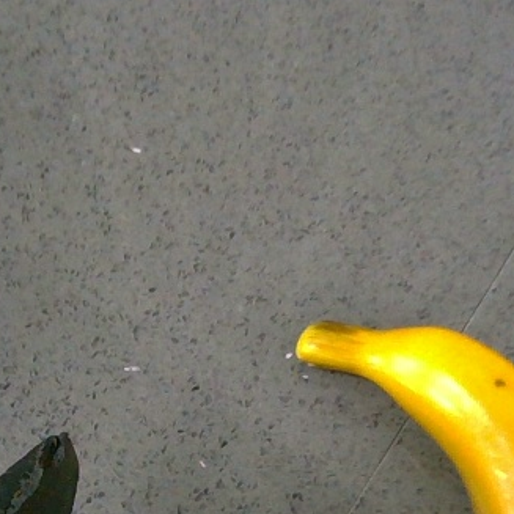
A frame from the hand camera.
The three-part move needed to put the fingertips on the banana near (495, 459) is 0.068 m right, 0.074 m down and 0.075 m forward.
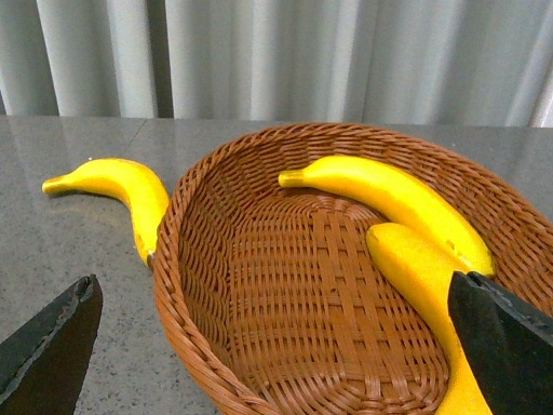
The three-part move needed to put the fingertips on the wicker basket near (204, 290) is 0.024 m left, 0.132 m down and 0.137 m forward.
